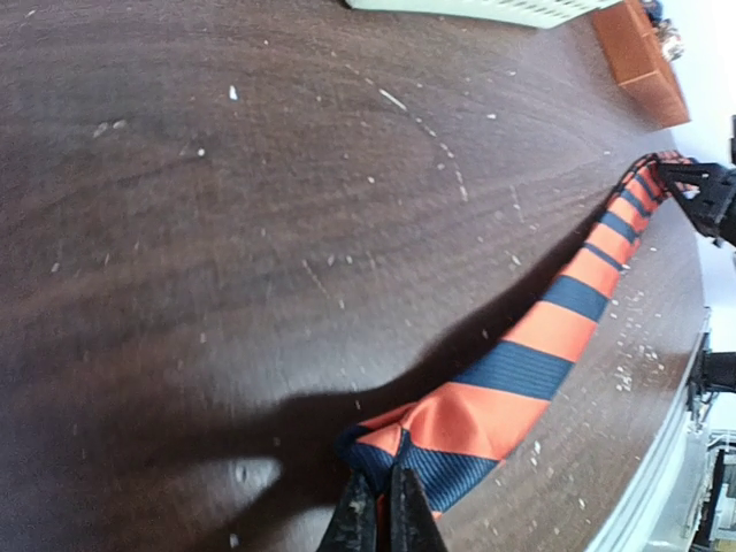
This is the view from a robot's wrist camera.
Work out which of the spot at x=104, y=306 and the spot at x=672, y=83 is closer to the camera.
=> the spot at x=104, y=306
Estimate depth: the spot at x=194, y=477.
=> about 83 mm
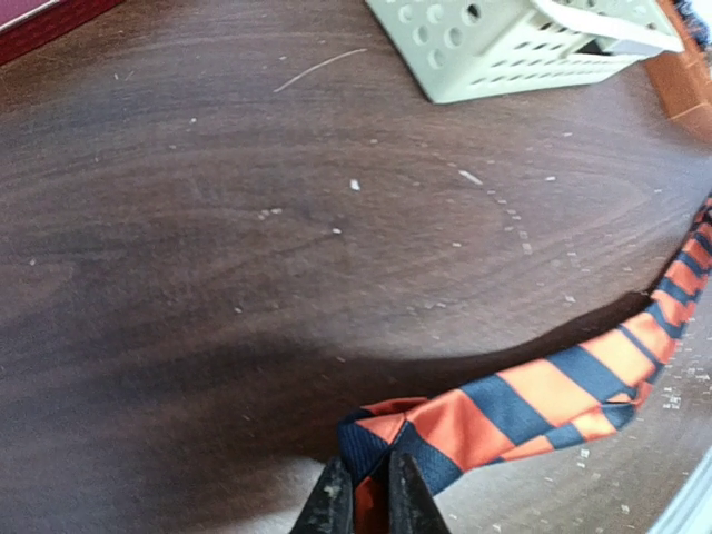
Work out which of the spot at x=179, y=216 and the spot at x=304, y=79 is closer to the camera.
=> the spot at x=179, y=216
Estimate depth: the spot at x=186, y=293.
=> about 120 mm
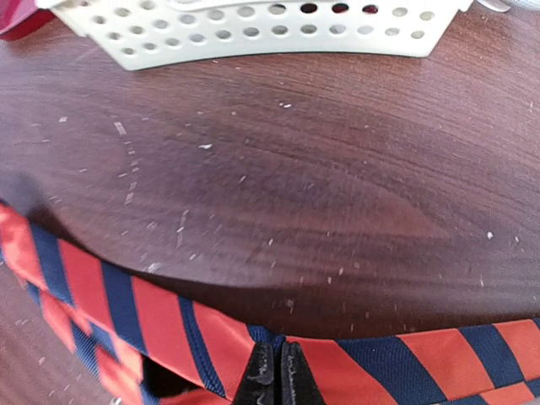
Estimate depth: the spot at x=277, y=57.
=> about 153 mm
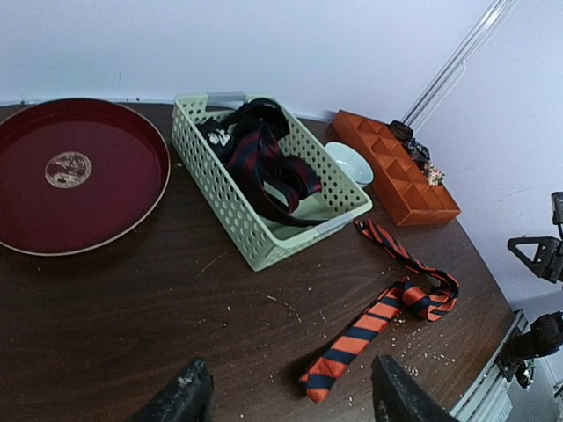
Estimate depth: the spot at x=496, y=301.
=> about 623 mm
